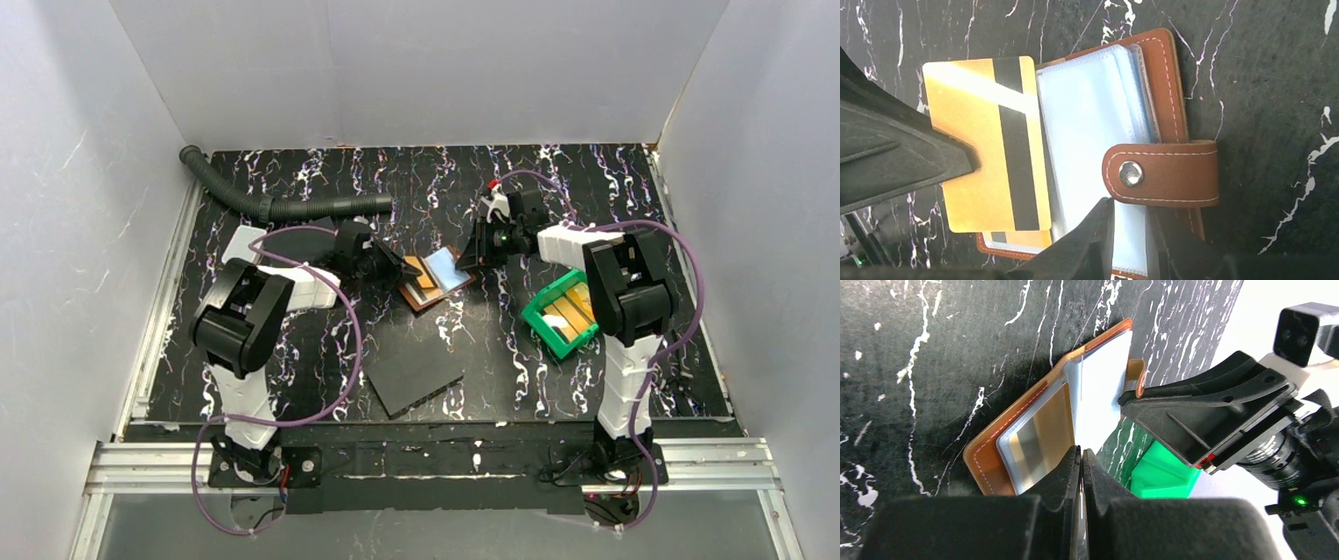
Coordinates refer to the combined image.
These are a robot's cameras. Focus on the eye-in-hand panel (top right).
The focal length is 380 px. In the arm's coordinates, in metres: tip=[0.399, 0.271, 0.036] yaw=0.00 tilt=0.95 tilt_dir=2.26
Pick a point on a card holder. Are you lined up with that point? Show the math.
Card holder: at (1167, 64)
Where the gripper would land if lowered straight down: (1127, 196)
Offset right in the picture ≈ 0.018 m
Offset up in the picture ≈ 0.052 m
Picture right, in the arm's axes = (cos(yaw), sin(yaw)) = (cos(0.00), sin(0.00)) = (1.000, 0.000)
Picture up, in the arm's axes = (-sin(yaw), cos(yaw)) = (0.000, 1.000)
Move = offset right × picture right + offset up × picture up = 0.018 × (1.000, 0.000) + 0.052 × (0.000, 1.000) = (0.018, 0.052) m
Goal = tip + move = (0.399, 0.271) + (0.018, 0.052) = (0.417, 0.323) m
Length of the move = √(0.018² + 0.052²) = 0.055 m
Lined up (within 0.02 m)? 0.055 ≥ 0.02, so no
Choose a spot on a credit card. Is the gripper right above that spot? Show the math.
Credit card: at (991, 143)
Where the gripper would land if lowered straight down: (1127, 196)
Offset right in the picture ≈ -0.071 m
Offset up in the picture ≈ 0.017 m
Picture right, in the arm's axes = (cos(yaw), sin(yaw)) = (cos(0.00), sin(0.00)) = (1.000, 0.000)
Picture up, in the arm's axes = (-sin(yaw), cos(yaw)) = (0.000, 1.000)
Move = offset right × picture right + offset up × picture up = -0.071 × (1.000, 0.000) + 0.017 × (0.000, 1.000) = (-0.071, 0.017) m
Goal = tip + move = (0.399, 0.271) + (-0.071, 0.017) = (0.328, 0.288) m
Length of the move = √((-0.071)² + 0.017²) = 0.073 m
Lined up (within 0.02 m)? 0.073 ≥ 0.02, so no
